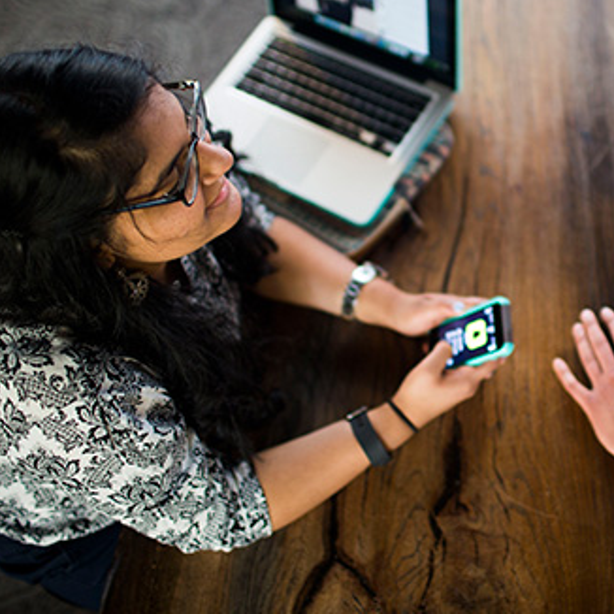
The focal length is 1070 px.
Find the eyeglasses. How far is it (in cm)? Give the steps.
Location: (191, 162)
Edges: (166, 204), (198, 83)
Size in the image = √((198 - 166)² + (204 - 83)²) = 125 px
Physical size ≈ 14.1 cm
Distance = focal length × physical size / size in the image = 1070 × 14.1 / 125 = 120.7 cm
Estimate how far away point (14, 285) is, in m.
1.138
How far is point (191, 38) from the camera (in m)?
1.751
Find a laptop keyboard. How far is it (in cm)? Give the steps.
Location: (334, 95)
Edges: (255, 64), (413, 123)
Size in the image = √((413 - 255)² + (123 - 64)²) = 169 px
Physical size ≈ 23.9 cm
Distance = focal length × physical size / size in the image = 1070 × 23.9 / 169 = 151.3 cm
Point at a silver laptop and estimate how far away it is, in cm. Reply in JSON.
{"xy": [343, 51], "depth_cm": 153.5}
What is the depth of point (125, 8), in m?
1.861
